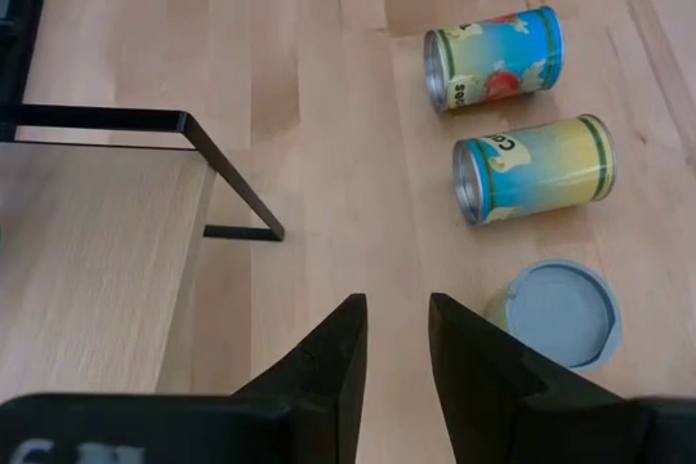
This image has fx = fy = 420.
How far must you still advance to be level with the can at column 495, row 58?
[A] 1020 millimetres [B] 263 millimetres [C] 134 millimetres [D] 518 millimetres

B

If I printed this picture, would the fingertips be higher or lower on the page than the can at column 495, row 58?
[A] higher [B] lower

B

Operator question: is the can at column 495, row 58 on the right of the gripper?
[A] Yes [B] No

A

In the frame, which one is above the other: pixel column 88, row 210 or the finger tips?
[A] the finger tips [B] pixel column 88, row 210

B

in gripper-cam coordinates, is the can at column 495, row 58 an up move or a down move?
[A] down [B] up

B

